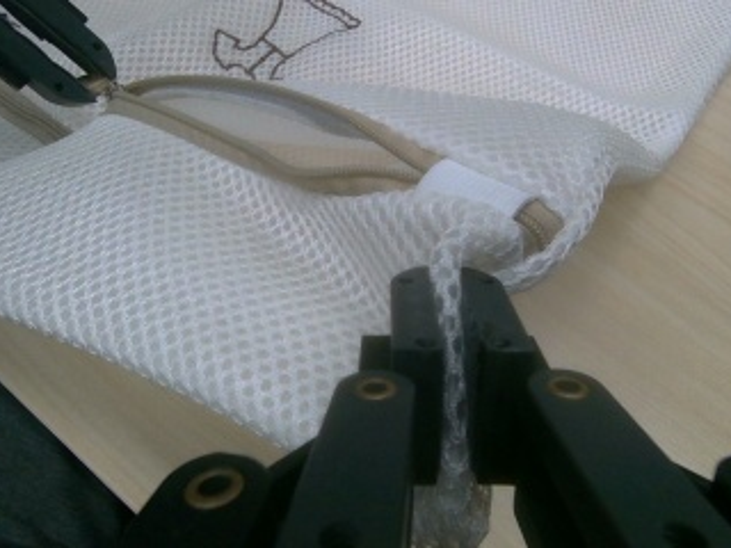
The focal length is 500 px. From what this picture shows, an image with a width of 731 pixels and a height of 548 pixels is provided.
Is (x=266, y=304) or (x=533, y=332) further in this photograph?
(x=533, y=332)

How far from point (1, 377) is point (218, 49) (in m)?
0.18

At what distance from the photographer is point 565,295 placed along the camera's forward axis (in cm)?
20.9

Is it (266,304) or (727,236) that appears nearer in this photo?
(266,304)

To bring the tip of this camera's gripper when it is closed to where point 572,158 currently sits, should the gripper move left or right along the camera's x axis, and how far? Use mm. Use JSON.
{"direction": "right", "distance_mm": 46}

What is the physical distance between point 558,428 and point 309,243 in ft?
0.37

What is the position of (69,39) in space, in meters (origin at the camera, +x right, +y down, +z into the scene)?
(-0.104, -0.083, 0.181)

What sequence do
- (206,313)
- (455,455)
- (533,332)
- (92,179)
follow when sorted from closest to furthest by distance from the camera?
(455,455)
(206,313)
(92,179)
(533,332)

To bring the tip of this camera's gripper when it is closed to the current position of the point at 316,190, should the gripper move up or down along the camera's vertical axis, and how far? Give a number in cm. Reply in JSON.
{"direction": "up", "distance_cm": 3.5}

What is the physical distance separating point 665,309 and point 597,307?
1.19 inches

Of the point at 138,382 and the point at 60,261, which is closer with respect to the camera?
the point at 60,261

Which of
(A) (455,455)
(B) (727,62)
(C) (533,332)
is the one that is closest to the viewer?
(A) (455,455)

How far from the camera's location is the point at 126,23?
270 mm

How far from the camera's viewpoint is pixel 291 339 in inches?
4.57

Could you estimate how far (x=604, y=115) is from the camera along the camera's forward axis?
0.23 meters

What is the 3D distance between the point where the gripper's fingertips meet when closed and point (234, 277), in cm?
5.6

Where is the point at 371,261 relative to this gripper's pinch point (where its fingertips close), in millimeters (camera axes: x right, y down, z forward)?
(-14, -10, 31)

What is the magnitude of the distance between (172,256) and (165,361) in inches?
1.36

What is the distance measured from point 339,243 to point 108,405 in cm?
12.1

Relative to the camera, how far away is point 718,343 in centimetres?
20.0

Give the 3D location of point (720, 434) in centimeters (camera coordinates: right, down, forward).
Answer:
(14.0, 6.4, 18.7)

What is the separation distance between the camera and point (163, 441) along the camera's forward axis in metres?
0.20

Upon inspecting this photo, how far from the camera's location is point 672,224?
0.22 meters

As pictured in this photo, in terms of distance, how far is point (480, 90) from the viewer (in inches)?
9.77

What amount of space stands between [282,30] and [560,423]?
26.2cm

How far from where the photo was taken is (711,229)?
0.718ft

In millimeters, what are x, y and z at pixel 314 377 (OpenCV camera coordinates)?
(-11, 22, 108)
